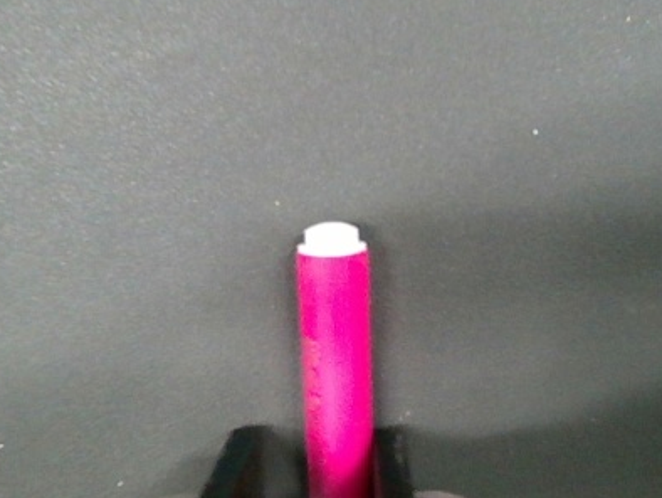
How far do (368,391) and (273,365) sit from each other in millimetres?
26

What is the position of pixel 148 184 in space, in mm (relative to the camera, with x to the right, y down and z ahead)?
(-42, -15, 153)

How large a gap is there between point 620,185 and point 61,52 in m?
0.132

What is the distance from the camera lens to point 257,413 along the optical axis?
159 millimetres

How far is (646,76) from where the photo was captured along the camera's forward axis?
0.479ft

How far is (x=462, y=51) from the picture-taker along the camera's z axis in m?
0.147

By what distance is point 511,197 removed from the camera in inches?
5.92

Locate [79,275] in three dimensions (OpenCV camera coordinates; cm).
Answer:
(-5.9, 0.6, 15.6)

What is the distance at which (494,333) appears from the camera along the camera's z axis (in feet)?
0.508

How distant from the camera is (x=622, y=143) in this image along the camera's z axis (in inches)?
5.83

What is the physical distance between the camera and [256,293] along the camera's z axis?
15.5 cm

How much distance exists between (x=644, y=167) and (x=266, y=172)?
0.289ft

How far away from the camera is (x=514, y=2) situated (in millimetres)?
145

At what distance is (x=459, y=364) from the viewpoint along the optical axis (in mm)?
156

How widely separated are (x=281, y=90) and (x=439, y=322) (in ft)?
0.215

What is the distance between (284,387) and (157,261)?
4.3 centimetres

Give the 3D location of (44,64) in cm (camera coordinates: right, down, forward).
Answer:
(-6.5, -4.2, 15.0)

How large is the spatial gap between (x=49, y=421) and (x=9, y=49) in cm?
8.8
